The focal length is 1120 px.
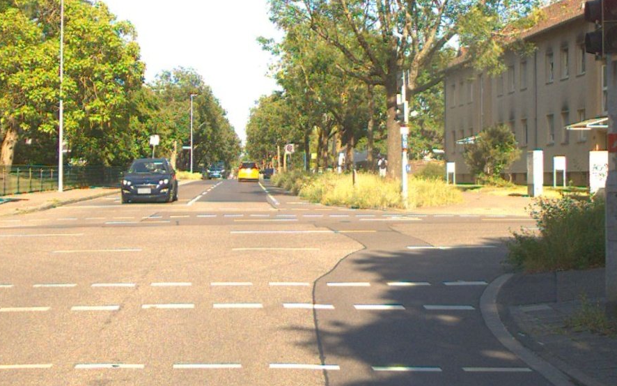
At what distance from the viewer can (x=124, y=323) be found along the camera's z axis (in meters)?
10.1

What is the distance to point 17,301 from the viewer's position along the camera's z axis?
11.8 meters

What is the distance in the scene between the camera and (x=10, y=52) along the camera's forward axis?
4948cm

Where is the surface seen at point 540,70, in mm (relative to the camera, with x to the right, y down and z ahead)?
(11200, -5652, 54616)

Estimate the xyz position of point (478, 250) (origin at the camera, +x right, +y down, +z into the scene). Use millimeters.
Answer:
(2706, 867, 17973)

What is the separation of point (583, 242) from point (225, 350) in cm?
669

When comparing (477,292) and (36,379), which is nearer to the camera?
(36,379)

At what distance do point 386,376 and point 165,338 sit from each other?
2.26 metres

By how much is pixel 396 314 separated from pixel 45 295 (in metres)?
3.93

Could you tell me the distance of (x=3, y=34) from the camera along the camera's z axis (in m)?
53.5

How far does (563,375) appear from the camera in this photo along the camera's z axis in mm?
8083

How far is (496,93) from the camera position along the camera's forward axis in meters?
61.9

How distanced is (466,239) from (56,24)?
41.4m

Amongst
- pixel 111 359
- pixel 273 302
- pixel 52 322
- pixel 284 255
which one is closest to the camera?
pixel 111 359

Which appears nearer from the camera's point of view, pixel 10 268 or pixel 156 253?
pixel 10 268

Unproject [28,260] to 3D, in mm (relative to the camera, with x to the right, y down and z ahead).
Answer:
(-4126, 954, 16519)

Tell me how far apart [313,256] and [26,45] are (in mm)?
37199

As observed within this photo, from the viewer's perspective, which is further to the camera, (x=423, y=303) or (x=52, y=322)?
(x=423, y=303)

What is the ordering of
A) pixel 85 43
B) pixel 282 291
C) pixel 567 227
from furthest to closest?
pixel 85 43 → pixel 567 227 → pixel 282 291

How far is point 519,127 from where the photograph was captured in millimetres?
58104

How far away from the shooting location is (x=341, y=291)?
41.1ft

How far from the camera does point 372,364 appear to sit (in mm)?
8328

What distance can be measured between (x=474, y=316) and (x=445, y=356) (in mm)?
2205
